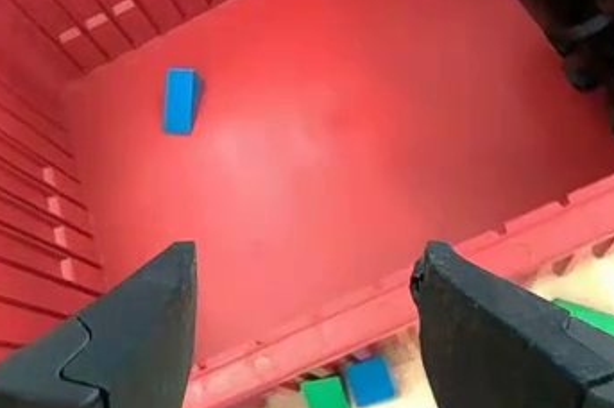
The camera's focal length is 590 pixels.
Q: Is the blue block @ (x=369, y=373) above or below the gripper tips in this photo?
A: below
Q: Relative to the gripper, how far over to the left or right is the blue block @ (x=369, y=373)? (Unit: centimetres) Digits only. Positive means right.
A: 6.8
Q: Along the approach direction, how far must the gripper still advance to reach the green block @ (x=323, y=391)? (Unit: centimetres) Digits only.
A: 25.6
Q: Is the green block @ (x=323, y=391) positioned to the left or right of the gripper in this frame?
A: right
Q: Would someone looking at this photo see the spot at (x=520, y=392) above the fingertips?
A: no
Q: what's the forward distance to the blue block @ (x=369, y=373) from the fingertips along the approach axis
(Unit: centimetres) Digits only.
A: 25.6
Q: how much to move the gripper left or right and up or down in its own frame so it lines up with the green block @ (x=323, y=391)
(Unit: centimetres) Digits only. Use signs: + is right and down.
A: (3.4, 25.2)
